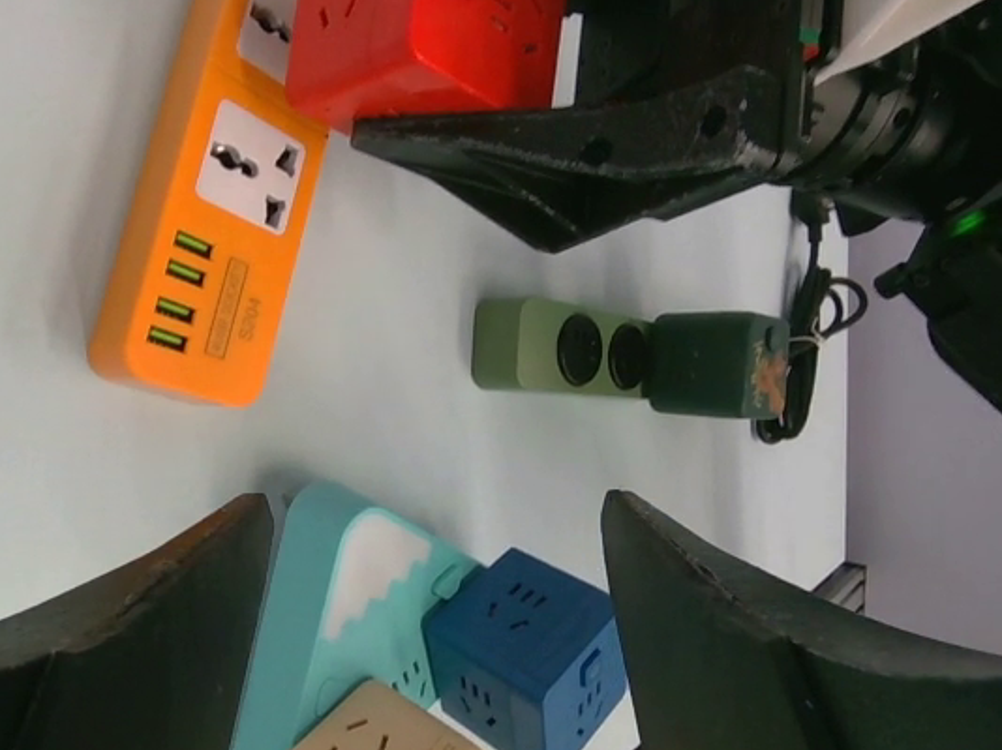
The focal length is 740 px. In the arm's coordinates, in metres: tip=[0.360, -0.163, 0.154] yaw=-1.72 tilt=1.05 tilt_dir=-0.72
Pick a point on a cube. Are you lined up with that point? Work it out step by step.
Cube: at (428, 44)
Going straight down, the gripper lands at: (150, 453)
Error right in the picture ≈ 0.031 m
Error up in the picture ≈ 0.111 m
Picture right, in the arm's axes = (cos(yaw), sin(yaw)) = (cos(-1.72), sin(-1.72)) = (-0.149, -0.989)
Picture up, in the arm's axes = (-sin(yaw), cos(yaw)) = (0.989, -0.149)
Move = error right × picture right + error up × picture up = 0.031 × (-0.149, -0.989) + 0.111 × (0.989, -0.149) = (0.105, -0.047) m
Target = tip + move = (0.360, -0.163) + (0.105, -0.047) = (0.465, -0.210) m
Length of the move = √(0.105² + (-0.047)²) = 0.115 m
Lined up (within 0.02 m)? 0.115 ≥ 0.02, so no
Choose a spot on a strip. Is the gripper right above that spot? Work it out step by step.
Strip: at (209, 231)
Going straight down, the gripper lands at: (150, 453)
Error right in the picture ≈ 0.007 m
Error up in the picture ≈ 0.072 m
Picture right, in the arm's axes = (cos(yaw), sin(yaw)) = (cos(-1.72), sin(-1.72)) = (-0.149, -0.989)
Picture up, in the arm's axes = (-sin(yaw), cos(yaw)) = (0.989, -0.149)
Move = error right × picture right + error up × picture up = 0.007 × (-0.149, -0.989) + 0.072 × (0.989, -0.149) = (0.070, -0.018) m
Target = tip + move = (0.360, -0.163) + (0.070, -0.018) = (0.430, -0.181) m
Length of the move = √(0.070² + (-0.018)²) = 0.072 m
Lined up (within 0.02 m)? 0.072 ≥ 0.02, so no
